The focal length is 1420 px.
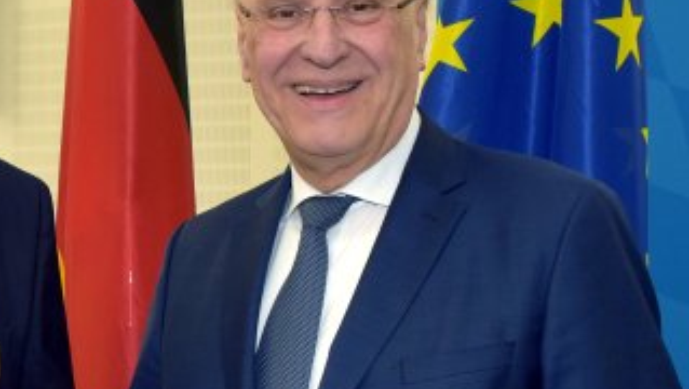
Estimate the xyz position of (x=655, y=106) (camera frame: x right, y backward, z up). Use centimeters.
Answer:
(96, -461, 27)

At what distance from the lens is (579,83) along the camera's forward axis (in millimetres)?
3019

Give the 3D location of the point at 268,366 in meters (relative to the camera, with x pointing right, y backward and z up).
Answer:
(-0.09, -1.78, -0.22)

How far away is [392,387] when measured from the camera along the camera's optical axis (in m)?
1.67

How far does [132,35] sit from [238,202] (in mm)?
1561

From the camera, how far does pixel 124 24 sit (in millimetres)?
3533

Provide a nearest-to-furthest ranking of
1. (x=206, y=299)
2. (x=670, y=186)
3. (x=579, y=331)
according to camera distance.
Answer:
1. (x=579, y=331)
2. (x=206, y=299)
3. (x=670, y=186)

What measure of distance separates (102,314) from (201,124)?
2787mm

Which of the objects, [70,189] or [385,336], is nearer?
[385,336]

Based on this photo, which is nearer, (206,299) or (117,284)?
(206,299)

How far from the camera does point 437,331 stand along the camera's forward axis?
168 cm

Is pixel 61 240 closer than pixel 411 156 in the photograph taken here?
No

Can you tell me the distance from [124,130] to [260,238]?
1.66m

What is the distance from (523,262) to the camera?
1.68 meters

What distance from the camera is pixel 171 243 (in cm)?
212

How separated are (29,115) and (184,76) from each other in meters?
3.08

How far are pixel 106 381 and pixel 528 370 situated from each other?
6.48 feet

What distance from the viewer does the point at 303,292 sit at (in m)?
1.80

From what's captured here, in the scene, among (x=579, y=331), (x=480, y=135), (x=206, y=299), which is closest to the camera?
(x=579, y=331)

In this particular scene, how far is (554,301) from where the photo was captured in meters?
1.65

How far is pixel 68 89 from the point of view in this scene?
3618mm

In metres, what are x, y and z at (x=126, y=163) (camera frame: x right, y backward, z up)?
(-0.54, -3.49, 0.08)

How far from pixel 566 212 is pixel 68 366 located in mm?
835
